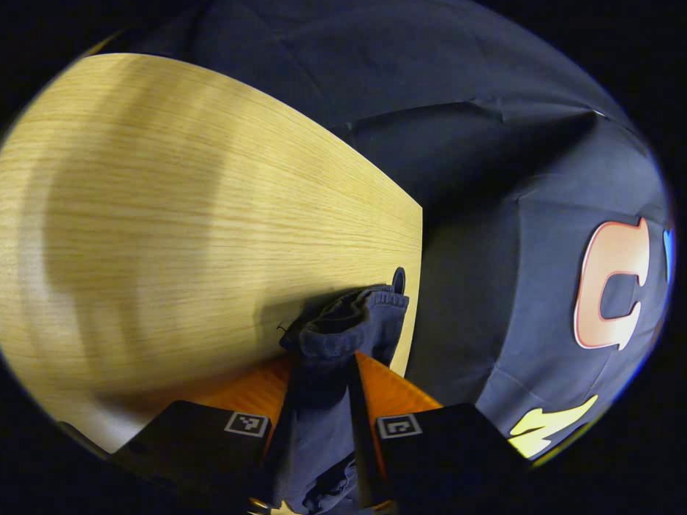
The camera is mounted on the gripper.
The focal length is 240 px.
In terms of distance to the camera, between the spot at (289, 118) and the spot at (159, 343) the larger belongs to the spot at (289, 118).
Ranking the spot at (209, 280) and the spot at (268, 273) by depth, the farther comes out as the spot at (268, 273).
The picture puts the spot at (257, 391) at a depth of 81 mm.
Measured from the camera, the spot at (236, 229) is 102 mm away.
